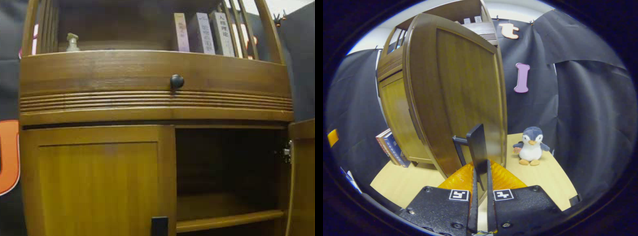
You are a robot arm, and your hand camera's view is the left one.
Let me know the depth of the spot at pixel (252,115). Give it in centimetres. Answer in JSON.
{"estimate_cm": 49.9}
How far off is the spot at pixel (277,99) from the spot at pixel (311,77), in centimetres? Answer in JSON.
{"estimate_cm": 82.2}
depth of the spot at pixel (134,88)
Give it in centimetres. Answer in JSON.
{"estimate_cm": 45.8}
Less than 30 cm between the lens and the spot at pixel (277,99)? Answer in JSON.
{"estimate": false}
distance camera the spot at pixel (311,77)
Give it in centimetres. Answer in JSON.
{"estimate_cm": 113.3}
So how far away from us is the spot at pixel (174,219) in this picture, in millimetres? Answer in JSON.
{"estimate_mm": 445}
